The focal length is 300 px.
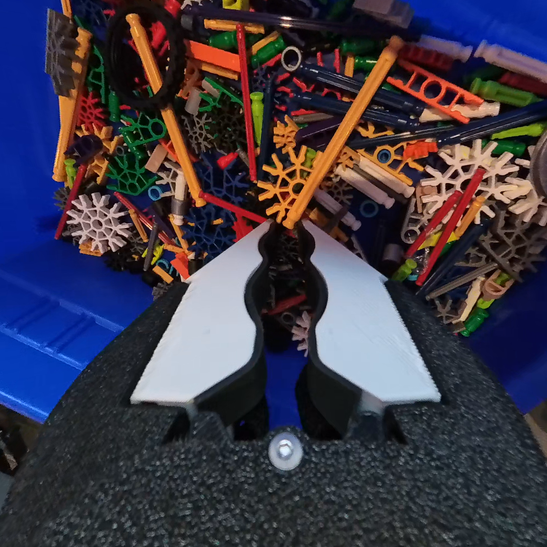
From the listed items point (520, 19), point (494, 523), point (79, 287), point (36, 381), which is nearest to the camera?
point (494, 523)

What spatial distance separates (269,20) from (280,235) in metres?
0.09

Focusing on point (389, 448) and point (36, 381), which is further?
point (36, 381)

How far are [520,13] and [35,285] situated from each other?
250 millimetres

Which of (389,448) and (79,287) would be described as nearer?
(389,448)

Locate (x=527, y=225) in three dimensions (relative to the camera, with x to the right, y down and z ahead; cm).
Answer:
(11.4, -2.2, 12.7)

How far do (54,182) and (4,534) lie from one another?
0.20m

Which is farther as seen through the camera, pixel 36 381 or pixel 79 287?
pixel 79 287

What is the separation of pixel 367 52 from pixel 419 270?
105 millimetres

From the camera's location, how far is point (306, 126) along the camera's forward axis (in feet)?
0.44

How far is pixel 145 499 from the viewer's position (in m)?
0.05

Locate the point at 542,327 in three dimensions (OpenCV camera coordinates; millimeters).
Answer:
(116, 22, 124)

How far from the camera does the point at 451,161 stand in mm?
123

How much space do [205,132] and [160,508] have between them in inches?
5.91

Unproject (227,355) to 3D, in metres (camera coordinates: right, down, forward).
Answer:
(-0.010, 0.019, 0.075)

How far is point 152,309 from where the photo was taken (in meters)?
0.09

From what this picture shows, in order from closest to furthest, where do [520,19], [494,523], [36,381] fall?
[494,523] < [520,19] < [36,381]

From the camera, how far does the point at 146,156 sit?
171 millimetres

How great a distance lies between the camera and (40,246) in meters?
0.21

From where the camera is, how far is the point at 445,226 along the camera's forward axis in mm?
139

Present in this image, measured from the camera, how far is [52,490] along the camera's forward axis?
0.06m

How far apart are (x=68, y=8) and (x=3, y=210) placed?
0.11 m

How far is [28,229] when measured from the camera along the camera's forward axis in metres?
0.20
